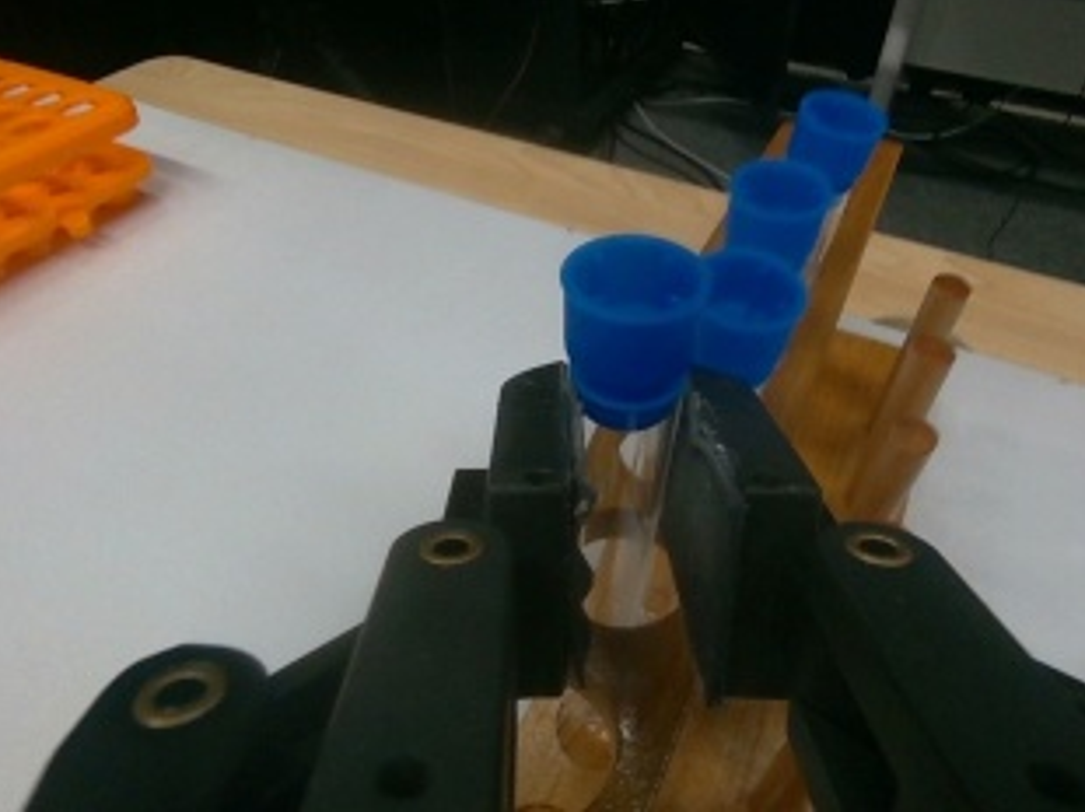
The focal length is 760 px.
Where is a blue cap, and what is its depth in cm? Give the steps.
Position in the image: (635, 285)
Opposite edges: (635, 236), (635, 428)
Size in pixels = 428 - 236 = 192 px
True size ~ 1.9 cm
Depth = focal length * true size / size in pixels = 760 * 1.9 / 192 = 7.5 cm
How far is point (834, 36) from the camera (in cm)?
186.2
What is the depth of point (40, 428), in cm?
26.0
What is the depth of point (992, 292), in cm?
33.9
